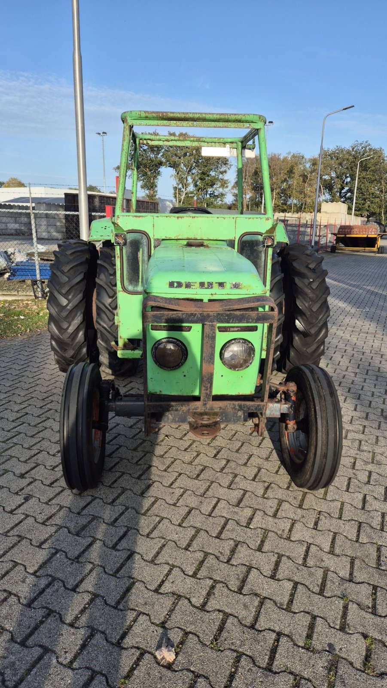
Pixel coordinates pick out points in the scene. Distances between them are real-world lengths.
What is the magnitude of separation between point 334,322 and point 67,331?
16.6ft

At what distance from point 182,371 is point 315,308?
5.98ft

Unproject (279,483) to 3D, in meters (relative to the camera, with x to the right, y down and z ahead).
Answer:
(0.59, 0.95, 3.14)

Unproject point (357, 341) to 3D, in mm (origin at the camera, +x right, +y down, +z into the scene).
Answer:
(2391, -41, 6688)

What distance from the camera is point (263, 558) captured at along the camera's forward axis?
2.47m

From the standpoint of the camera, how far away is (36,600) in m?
2.17

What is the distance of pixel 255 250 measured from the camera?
362 cm

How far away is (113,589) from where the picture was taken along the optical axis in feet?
7.33

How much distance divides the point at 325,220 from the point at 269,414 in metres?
37.6

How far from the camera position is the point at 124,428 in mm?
3850

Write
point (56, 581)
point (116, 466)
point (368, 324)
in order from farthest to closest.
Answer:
point (368, 324) → point (116, 466) → point (56, 581)

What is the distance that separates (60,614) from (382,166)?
199ft

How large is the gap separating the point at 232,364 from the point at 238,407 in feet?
0.86

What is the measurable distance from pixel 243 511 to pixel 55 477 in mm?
1303

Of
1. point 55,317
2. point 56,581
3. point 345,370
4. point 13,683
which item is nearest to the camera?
point 13,683

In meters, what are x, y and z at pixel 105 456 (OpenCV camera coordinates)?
(-0.65, 0.84, 3.42)

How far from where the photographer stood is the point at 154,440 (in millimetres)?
3662

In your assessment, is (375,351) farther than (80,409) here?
Yes

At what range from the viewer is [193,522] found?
2.72m

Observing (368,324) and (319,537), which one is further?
(368,324)

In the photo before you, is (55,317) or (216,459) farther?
(55,317)

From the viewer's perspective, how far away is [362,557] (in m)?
2.49

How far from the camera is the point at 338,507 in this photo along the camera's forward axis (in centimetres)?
290
